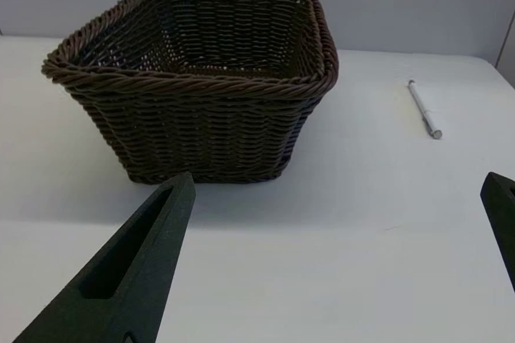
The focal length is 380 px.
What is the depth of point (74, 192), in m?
0.318
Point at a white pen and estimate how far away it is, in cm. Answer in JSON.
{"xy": [434, 133], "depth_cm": 41.1}
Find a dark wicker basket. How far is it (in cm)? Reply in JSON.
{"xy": [224, 49], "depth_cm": 48.5}
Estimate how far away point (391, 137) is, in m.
0.407
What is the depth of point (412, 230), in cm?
29.3
